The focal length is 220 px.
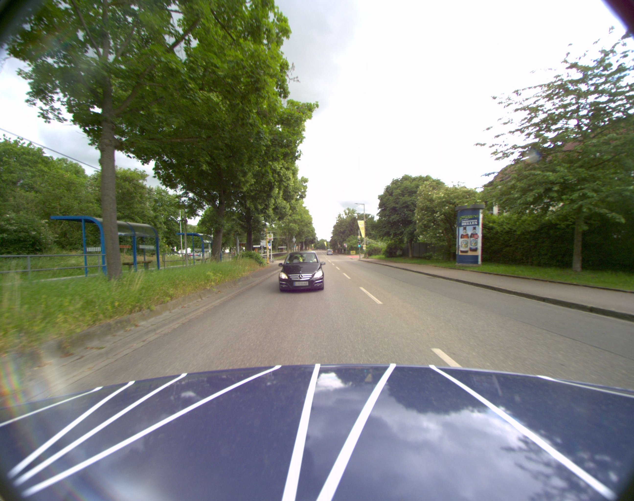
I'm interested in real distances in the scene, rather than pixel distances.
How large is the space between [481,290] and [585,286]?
301cm

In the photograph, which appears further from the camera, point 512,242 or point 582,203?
point 512,242

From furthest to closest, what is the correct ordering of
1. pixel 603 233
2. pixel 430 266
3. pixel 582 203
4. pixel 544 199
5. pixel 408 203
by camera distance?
1. pixel 408 203
2. pixel 430 266
3. pixel 603 233
4. pixel 544 199
5. pixel 582 203

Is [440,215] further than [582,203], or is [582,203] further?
[440,215]

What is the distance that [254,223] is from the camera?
59.6 feet

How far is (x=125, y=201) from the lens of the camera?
77.3ft

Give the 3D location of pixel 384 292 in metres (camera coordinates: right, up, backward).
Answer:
(2.64, -1.57, -8.86)

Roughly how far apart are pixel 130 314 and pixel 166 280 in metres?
1.96

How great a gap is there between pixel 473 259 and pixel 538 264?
3.26 m

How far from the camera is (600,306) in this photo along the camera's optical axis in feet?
19.3

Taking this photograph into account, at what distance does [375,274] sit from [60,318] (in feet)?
47.7

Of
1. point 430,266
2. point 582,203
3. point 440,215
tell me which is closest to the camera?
point 582,203

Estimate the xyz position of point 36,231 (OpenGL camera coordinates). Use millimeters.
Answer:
(-20451, 1576, -16154)

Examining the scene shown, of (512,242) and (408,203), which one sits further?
(408,203)

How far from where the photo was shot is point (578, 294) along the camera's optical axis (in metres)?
7.19

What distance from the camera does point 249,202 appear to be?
15.8 m

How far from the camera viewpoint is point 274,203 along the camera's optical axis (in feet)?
60.6

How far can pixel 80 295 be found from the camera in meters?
4.29

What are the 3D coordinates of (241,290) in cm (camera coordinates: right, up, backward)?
(-329, -162, -952)

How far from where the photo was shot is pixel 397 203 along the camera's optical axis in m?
24.1

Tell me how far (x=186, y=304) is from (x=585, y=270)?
17198mm

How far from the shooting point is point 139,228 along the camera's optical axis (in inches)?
432

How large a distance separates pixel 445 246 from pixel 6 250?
32109 millimetres
